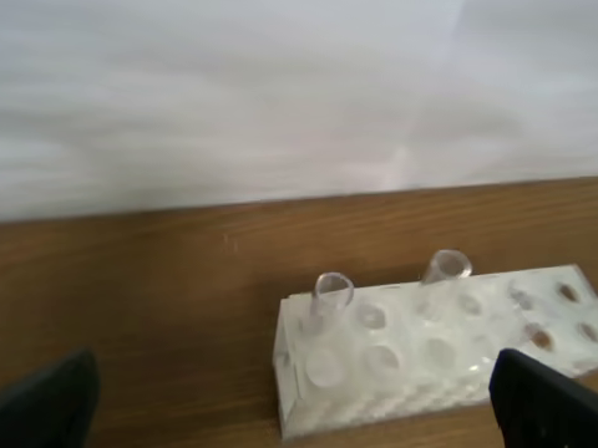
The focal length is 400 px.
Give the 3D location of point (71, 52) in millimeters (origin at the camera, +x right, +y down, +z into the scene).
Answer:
(-130, -98, 227)

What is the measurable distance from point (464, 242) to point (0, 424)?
35.2 cm

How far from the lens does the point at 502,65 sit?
29.7cm

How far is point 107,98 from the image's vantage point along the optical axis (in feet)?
0.839

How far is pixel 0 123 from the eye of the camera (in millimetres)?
255

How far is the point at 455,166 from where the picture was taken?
0.376 m

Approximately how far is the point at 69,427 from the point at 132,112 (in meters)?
0.226

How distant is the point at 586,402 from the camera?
2.74 inches

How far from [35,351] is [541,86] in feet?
1.381

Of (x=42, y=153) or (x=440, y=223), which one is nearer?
(x=42, y=153)

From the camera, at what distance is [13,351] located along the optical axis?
0.868 ft

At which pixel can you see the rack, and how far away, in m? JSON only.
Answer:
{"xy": [449, 351], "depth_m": 0.203}

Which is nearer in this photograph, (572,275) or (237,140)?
(572,275)

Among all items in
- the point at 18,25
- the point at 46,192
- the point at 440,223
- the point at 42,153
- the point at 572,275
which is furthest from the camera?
the point at 440,223

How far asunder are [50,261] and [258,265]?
6.31 inches

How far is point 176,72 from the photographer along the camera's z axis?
0.821 feet

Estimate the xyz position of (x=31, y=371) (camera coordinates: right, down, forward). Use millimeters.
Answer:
(-175, 96, 258)

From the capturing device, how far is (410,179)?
37.7 cm
